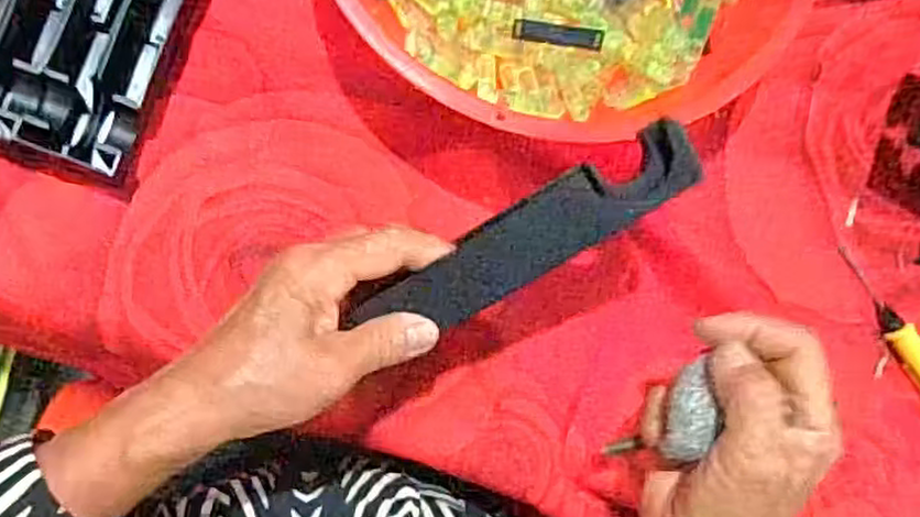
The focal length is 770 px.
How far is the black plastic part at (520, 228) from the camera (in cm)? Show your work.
Endpoints: (343, 330), (688, 138)
Physical size: about 16.9 cm
Size in pixels = sqrt((688 - 343)^2 + (330 - 138)^2) = 395 px
Distance = focal length * physical size / size in pixels = 770 * 16.9 / 395 = 32.9 cm
